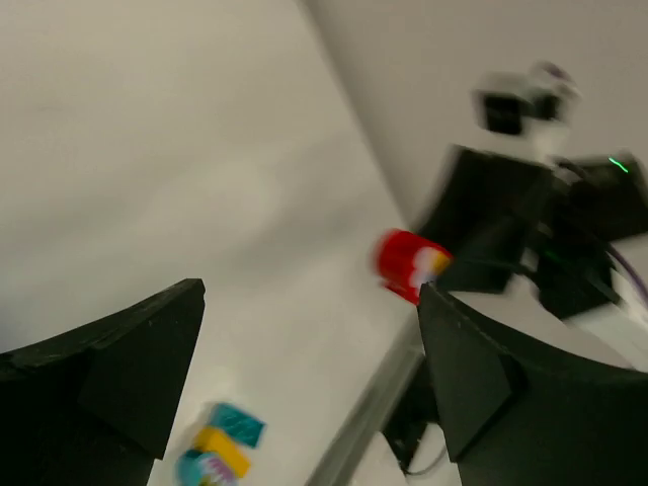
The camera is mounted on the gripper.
Of the spot at pixel (426, 100) and the spot at pixel (297, 268), which has the smaller depth? Reply in plain English.
The spot at pixel (297, 268) is in front.

The spot at pixel (137, 285) closer than 20 cm to the lens?
No.

Guess how far the spot at pixel (56, 173) is from the lens. Give it in cm. Reply in plain English.
Approximately 39.2 cm.

the spot at pixel (271, 92) or the spot at pixel (367, 98) nearer to camera
Reply in plain English.
The nearer one is the spot at pixel (271, 92).

